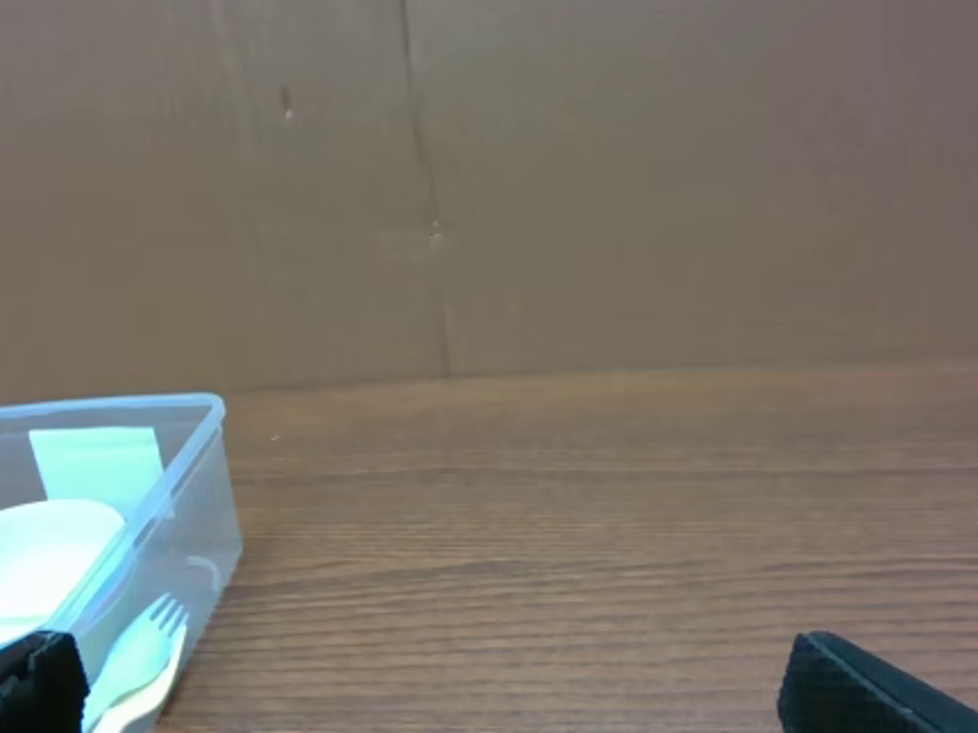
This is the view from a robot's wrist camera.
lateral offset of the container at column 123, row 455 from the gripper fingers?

179 mm to the left

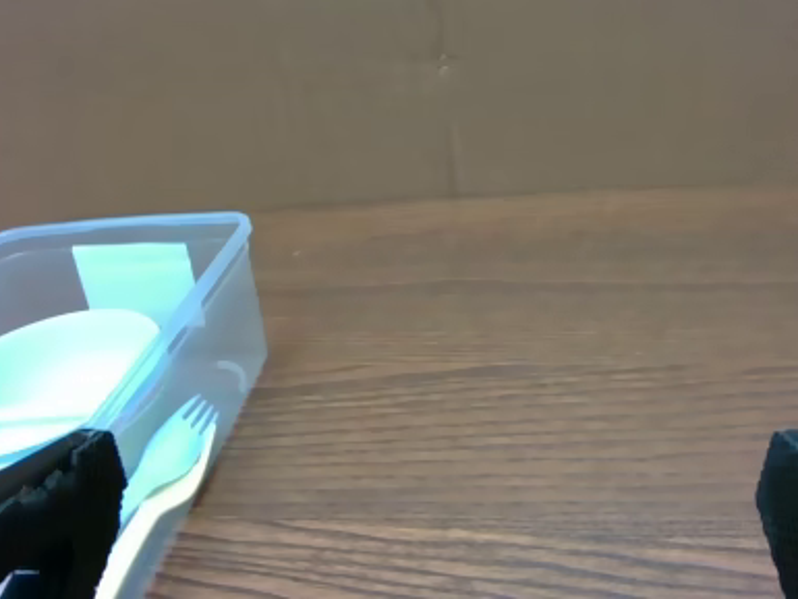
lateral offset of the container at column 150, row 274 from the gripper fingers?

186 mm to the left

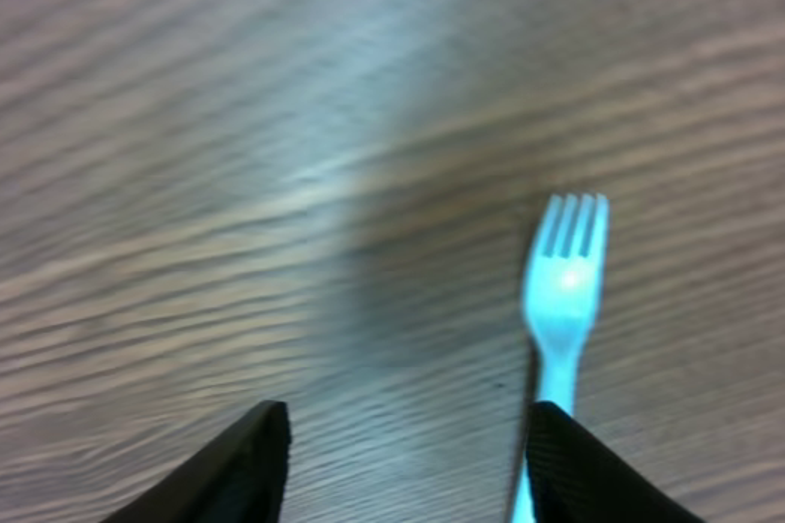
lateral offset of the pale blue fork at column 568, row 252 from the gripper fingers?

56 mm to the right

